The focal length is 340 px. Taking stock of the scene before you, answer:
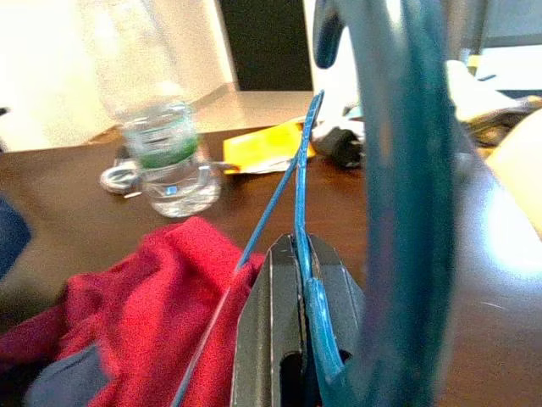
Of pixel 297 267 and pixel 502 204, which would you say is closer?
pixel 297 267

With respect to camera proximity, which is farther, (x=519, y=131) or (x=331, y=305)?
(x=519, y=131)

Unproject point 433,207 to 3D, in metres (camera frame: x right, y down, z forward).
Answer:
(0.026, 0.001, 0.054)

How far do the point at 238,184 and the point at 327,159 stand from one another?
11.5cm

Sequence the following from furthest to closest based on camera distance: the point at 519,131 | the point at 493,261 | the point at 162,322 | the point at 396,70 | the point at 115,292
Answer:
the point at 519,131
the point at 493,261
the point at 115,292
the point at 162,322
the point at 396,70

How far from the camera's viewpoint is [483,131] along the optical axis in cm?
90.9

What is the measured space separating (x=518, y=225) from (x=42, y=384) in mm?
357

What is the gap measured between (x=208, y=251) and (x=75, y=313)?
12.8cm

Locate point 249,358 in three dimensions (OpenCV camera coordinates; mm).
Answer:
(-4, 29, 64)

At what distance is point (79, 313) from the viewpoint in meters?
0.252

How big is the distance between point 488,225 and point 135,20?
0.347 metres

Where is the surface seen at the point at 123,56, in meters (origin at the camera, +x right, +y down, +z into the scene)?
(-0.126, -0.124, 0.299)

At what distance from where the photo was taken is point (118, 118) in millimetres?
334

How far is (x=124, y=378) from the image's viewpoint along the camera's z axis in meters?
0.150

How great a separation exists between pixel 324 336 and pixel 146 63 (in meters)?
0.307

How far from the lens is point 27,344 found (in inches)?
10.09

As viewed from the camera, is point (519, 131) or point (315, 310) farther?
point (519, 131)

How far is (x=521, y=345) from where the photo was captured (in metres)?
0.208

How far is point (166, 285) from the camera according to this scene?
0.180 metres

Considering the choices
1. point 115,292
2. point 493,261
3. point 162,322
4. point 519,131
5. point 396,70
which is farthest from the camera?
point 519,131

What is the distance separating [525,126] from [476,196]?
0.571 feet

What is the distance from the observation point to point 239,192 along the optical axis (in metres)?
0.414

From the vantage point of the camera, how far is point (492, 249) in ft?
0.892
